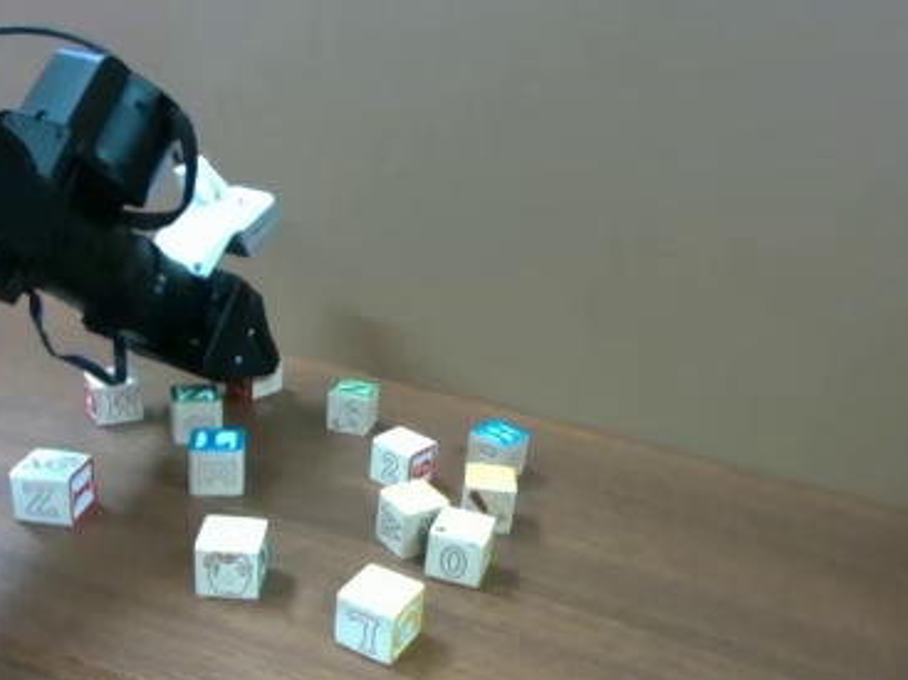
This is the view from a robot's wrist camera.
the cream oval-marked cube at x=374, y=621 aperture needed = 4 centimetres
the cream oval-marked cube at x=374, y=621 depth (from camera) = 36 centimetres
